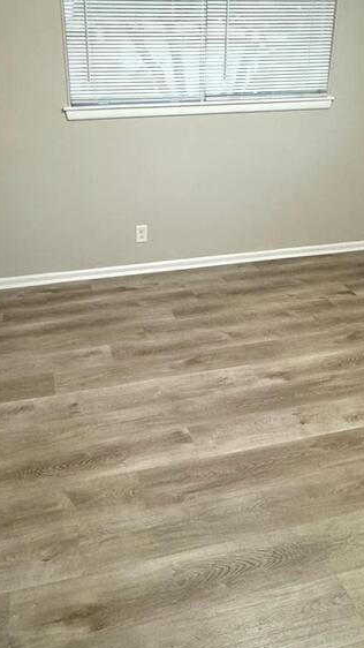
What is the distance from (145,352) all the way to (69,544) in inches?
42.0

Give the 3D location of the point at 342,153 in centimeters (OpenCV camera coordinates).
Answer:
(116, -125, 327)

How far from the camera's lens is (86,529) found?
1.63 m

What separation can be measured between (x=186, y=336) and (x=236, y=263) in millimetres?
1035

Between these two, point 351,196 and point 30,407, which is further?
point 351,196

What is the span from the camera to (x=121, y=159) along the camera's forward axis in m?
2.84

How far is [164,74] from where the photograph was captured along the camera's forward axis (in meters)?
2.68

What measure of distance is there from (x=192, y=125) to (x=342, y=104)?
1.09 metres

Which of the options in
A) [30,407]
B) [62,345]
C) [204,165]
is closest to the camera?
[30,407]

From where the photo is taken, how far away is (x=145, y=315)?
9.18 feet

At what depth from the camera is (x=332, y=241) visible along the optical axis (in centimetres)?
361

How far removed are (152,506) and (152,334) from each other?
107cm

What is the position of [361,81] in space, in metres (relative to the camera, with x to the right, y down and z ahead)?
(1.23, -1.69, 3.04)

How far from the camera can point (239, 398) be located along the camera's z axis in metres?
2.20

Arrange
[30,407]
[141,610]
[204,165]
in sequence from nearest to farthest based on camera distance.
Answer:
[141,610]
[30,407]
[204,165]

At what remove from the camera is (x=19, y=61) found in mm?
2408

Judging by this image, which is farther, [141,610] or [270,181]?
[270,181]

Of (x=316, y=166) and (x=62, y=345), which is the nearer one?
(x=62, y=345)

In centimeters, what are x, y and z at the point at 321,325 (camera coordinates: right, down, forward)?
(79, -2, 274)

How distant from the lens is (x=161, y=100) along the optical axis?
2750 millimetres

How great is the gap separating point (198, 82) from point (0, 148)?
131 cm

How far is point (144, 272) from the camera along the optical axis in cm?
327

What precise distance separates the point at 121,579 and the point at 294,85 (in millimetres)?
2919
